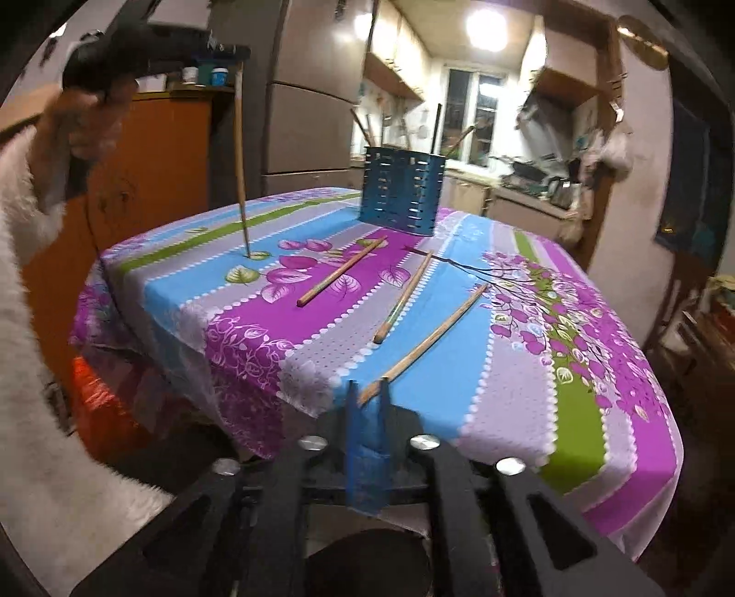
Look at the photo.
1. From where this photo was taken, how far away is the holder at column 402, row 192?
17.2 in.
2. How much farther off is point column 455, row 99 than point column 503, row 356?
96.9 in.
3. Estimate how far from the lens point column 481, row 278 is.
12.9 in.
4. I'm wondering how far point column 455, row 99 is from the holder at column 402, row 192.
137.2 in.
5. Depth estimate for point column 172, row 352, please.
9.1 in.
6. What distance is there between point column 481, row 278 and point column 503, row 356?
6.0 in.
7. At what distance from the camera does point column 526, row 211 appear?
53.7 in.
